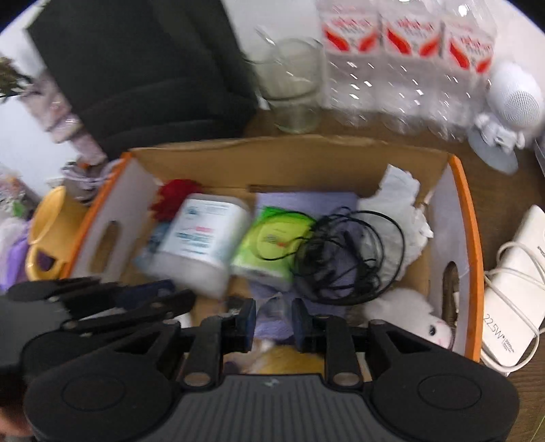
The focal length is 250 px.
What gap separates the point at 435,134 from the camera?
254 mm

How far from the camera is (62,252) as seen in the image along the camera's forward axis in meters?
0.27

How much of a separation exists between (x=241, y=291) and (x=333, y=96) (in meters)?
0.25

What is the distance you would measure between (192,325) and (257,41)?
332 millimetres

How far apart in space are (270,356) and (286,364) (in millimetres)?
15

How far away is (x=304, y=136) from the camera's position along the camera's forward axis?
18.7 cm

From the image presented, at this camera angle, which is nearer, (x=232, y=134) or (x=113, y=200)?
(x=113, y=200)

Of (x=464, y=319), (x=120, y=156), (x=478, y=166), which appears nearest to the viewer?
(x=464, y=319)

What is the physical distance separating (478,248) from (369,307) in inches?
3.15

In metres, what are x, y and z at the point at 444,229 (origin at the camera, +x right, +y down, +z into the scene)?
(0.132, -0.012, 0.165)

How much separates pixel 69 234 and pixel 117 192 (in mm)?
116

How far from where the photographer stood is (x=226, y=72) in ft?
0.80

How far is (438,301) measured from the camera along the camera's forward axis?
15.6cm

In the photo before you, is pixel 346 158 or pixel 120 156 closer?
pixel 346 158

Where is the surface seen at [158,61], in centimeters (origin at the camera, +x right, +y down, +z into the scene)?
(-11.3, -18.1, 18.2)

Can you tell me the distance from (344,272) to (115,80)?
12.62 inches

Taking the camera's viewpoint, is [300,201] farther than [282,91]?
No

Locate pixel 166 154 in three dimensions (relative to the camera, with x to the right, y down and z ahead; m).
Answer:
(-0.114, -0.096, 0.241)

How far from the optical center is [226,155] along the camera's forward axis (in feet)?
0.74

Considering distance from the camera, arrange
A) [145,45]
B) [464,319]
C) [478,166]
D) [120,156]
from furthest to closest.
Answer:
1. [120,156]
2. [478,166]
3. [145,45]
4. [464,319]

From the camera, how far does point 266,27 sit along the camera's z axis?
224mm

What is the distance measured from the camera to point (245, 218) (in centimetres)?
21.2

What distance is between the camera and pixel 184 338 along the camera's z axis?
0.273 feet
